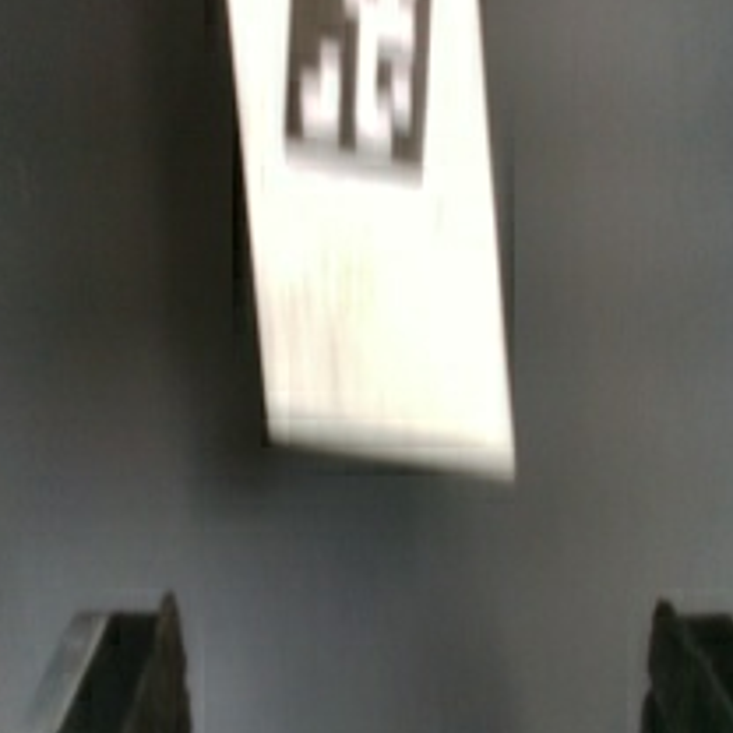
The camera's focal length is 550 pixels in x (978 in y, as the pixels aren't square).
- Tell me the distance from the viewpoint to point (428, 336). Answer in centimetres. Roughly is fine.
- about 8 cm
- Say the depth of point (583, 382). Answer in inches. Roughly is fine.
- about 5 in
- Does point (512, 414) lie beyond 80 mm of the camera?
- yes
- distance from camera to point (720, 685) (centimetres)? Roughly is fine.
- about 7 cm
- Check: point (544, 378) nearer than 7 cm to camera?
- no
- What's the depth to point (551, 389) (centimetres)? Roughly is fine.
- about 12 cm
